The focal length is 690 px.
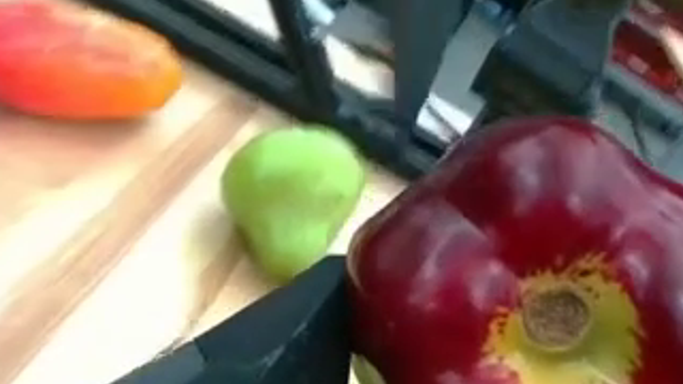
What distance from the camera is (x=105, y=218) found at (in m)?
0.371

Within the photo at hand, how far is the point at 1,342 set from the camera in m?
0.296

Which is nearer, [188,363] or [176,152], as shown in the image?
[188,363]

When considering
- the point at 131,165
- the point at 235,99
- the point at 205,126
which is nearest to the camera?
the point at 131,165

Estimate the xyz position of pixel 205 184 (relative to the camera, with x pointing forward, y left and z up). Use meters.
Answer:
(0.427, 0.077, 0.005)

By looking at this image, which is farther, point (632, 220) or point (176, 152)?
point (176, 152)

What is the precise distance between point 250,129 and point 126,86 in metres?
0.110

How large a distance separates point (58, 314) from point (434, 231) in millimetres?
265

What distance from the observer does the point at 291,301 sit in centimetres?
8.9

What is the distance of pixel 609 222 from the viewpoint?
0.083 metres

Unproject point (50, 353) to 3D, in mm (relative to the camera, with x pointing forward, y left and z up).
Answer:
(301, 113, -64)

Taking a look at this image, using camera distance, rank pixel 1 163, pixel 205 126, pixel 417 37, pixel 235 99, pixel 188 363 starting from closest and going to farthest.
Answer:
pixel 188 363, pixel 417 37, pixel 1 163, pixel 205 126, pixel 235 99

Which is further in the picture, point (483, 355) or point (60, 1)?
point (60, 1)

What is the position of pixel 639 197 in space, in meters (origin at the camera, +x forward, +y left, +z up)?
(0.085, -0.039, -0.001)

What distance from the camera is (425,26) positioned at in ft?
0.401

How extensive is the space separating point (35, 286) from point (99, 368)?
48 mm

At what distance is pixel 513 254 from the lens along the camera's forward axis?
3.37 inches

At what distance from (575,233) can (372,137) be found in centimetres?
44.3

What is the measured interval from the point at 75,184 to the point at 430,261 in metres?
0.326

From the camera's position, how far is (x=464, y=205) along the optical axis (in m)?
0.089

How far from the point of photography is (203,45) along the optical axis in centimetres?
52.2

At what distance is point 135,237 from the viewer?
1.212 feet

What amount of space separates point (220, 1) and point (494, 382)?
1.812 feet
